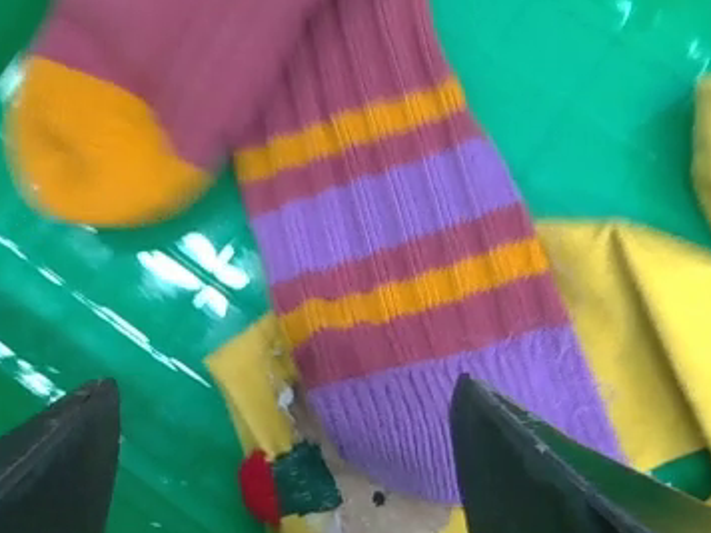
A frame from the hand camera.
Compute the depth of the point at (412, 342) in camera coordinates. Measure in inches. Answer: approx. 8.2 inches
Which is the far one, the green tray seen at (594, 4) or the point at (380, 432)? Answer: the green tray seen at (594, 4)
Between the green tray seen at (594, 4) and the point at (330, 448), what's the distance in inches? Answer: approx. 5.9 inches
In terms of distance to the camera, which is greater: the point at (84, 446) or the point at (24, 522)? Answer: the point at (84, 446)
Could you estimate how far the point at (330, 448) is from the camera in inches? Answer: approx. 8.2 inches
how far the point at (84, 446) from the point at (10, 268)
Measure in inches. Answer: approx. 5.0 inches
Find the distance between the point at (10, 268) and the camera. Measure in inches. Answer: approx. 8.9 inches
